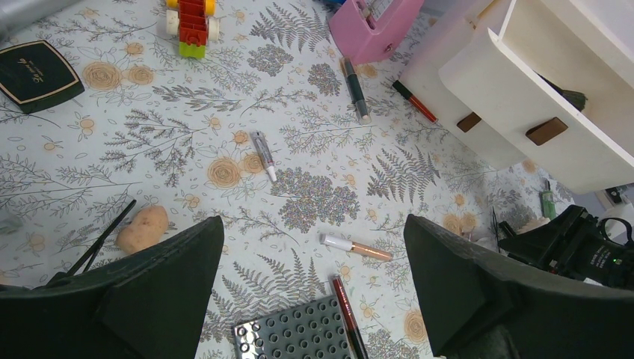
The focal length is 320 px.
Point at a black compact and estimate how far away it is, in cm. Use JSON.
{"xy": [40, 82], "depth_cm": 33.3}
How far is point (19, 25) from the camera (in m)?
0.351
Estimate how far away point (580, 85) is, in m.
0.456
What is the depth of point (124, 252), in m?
0.311
